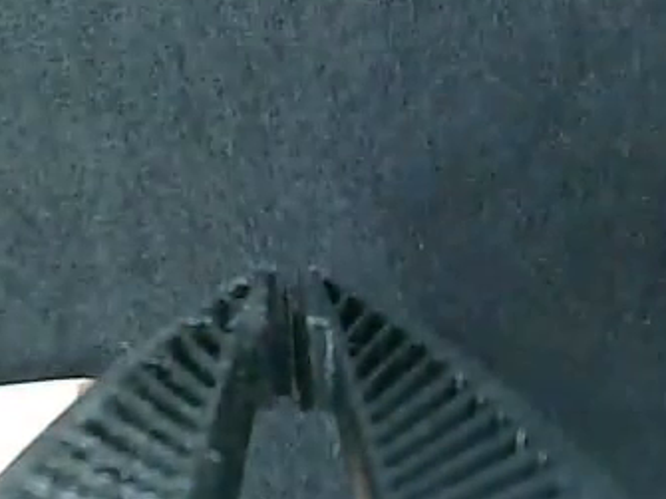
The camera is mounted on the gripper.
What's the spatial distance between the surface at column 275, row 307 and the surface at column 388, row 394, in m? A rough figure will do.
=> 0.03 m
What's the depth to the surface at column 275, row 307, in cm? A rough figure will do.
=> 13 cm
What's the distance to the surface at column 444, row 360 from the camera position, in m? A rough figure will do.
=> 0.11 m
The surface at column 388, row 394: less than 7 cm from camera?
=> Nope
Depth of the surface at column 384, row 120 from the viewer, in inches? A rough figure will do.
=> 6 in
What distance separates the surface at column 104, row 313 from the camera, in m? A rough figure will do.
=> 0.16 m
